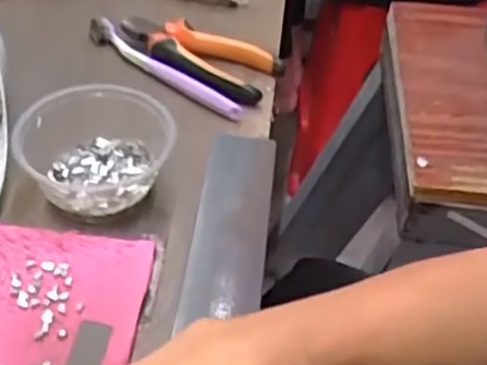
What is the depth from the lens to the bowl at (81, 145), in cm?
48.7
